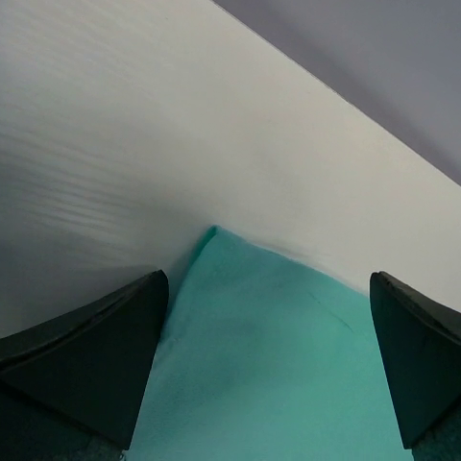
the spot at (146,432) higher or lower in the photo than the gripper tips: lower
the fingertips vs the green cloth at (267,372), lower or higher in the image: higher
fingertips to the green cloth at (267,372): 6 cm
